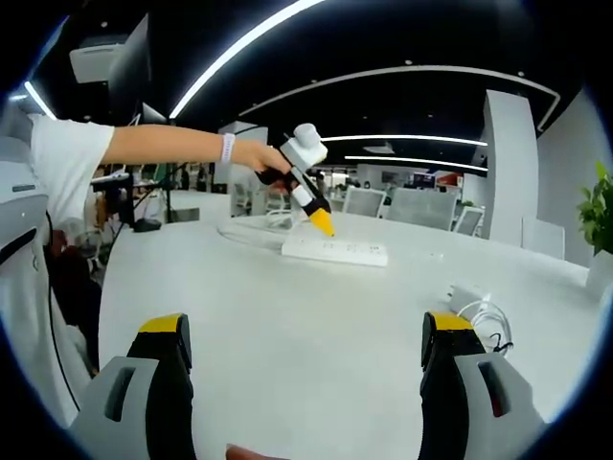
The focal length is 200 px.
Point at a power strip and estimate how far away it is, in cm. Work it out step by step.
Pixel: (335, 249)
Edge pixels: (283, 245), (387, 255)
Apparent size = √((387 − 283)² + (255 − 245)²) = 104 px
True size ≈ 20.6 cm
Distance = focal length × true size / apparent size = 200 × 20.6 / 104 = 39.6 cm
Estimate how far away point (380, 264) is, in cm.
36.7
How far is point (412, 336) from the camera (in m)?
0.167
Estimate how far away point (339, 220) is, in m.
0.867
